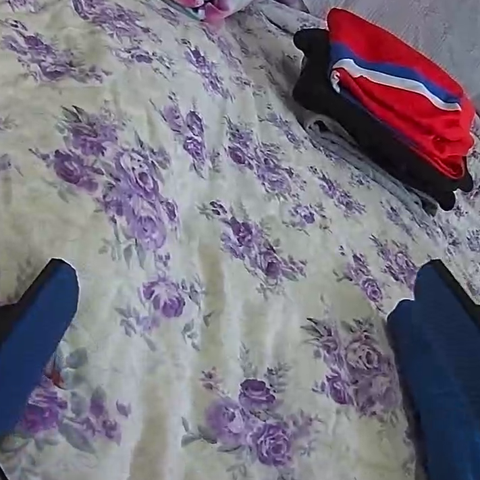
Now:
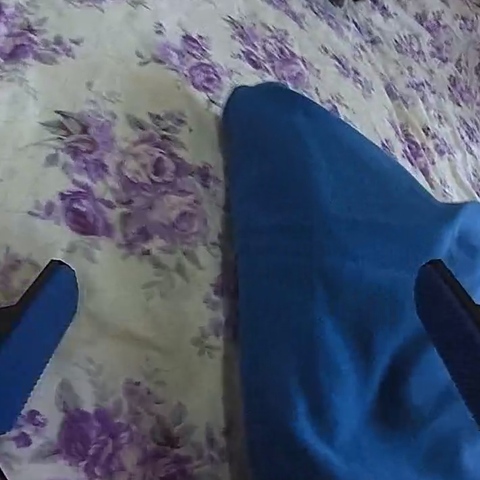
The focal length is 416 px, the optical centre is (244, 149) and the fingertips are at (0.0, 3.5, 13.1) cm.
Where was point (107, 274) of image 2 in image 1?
[355, 427]
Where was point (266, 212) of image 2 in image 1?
[440, 385]
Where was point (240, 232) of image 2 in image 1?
[420, 399]
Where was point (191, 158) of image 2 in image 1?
[382, 351]
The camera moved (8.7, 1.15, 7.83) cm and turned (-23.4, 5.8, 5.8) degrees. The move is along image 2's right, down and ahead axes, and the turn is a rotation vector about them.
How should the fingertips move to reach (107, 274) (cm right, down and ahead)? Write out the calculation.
Same point in image 1: (355, 427)
Lens distortion: too large to triangulate
Estimated depth ≈ 12.3 cm
Right of the camera ≈ -4.4 cm
Down from the camera ≈ 4.0 cm
Offset = (right, down, depth) − fingertips = (-4.4, 4.0, 12.3) − (0.0, 3.5, 13.1) = (-4.4, 0.5, -0.8) cm
Between the fingers? maybe
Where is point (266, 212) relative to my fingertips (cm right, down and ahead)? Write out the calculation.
Same point in image 1: (440, 385)
Lens distortion: too large to triangulate
Estimated depth ≈ 14.6 cm
Right of the camera = (x − centre x) × depth ÷ focal length = (266 − 244) × 14.6 ÷ 416 = 0.8 cm
Down from the camera = (y − centre y) × depth ÷ focal length = (212 − 149) × 14.6 ÷ 416 = 2.2 cm
Offset = (right, down, depth) − fingertips = (0.8, 2.2, 14.6) − (0.0, 3.5, 13.1) = (0.8, -1.3, 1.5) cm
Between the fingers? no
